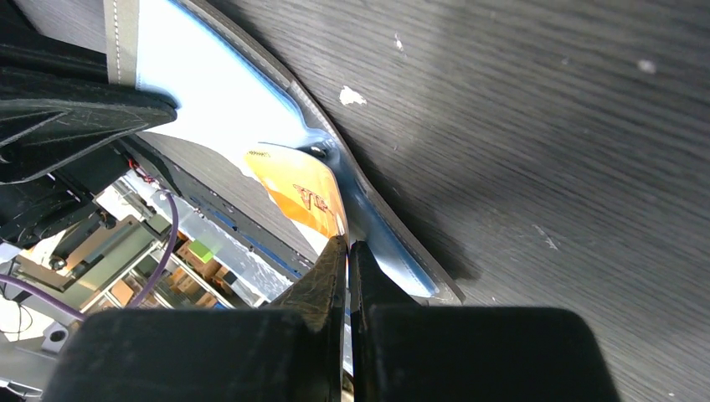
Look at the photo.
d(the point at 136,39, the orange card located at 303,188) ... 79 mm
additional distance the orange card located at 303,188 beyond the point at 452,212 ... 40 mm
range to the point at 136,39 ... 123 mm
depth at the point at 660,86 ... 55 mm
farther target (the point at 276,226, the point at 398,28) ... The point at 276,226
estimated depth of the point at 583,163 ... 73 mm
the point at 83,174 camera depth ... 385 mm
